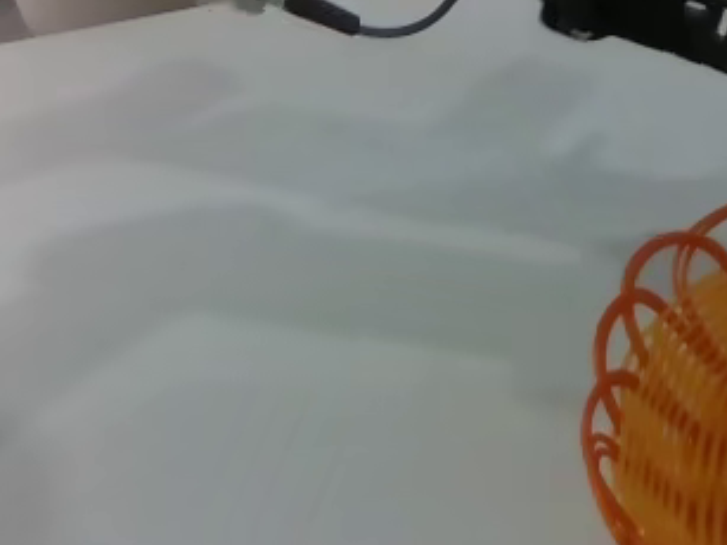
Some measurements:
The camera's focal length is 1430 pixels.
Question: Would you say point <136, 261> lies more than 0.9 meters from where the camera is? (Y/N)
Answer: N

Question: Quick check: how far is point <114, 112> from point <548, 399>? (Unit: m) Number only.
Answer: 0.295

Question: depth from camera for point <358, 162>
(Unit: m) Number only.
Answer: 0.550

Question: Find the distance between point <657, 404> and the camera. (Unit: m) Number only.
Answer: 0.354

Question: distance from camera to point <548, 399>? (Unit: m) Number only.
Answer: 0.401

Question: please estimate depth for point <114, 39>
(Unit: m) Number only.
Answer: 0.708

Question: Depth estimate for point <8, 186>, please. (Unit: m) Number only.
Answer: 0.575

